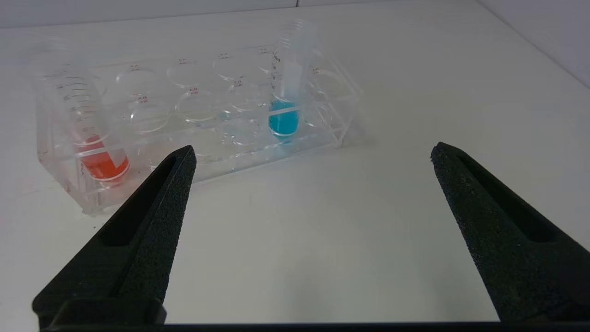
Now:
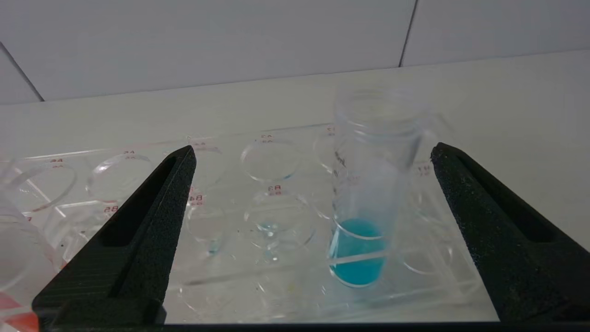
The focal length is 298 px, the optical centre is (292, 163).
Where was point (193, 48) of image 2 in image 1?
out of view
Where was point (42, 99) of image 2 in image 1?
out of view
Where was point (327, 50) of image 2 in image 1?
out of view
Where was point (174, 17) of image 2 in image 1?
out of view
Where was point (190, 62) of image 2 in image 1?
out of view
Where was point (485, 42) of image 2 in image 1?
out of view
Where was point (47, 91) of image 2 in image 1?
out of view
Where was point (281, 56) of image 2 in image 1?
out of view
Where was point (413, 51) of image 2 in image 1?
out of view
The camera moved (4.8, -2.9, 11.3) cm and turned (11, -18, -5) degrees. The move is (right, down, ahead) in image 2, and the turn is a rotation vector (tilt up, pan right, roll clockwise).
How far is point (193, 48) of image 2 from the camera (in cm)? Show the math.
In image 1: out of view, so can't triangulate
Estimated depth ≈ 30.6 cm
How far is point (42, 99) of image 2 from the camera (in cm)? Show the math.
In image 1: out of view, so can't triangulate
Estimated depth ≈ 31.7 cm
